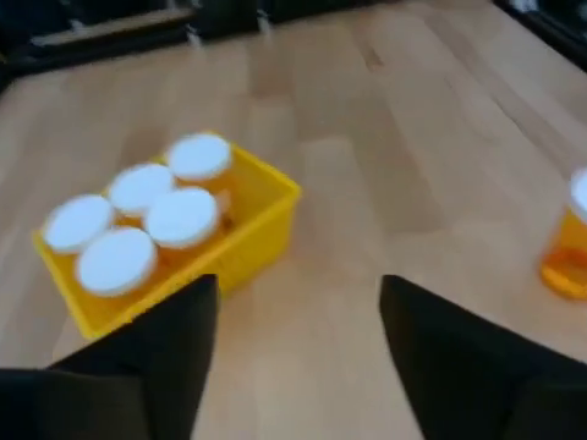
Does the white cap at (116, 262) come in narrower than 3 centimetres? Answer yes or no.
No.
in this photo, which way does the white cap at (116, 262) have to slide to end up at the basket at (252, 245): right or left?
Right.
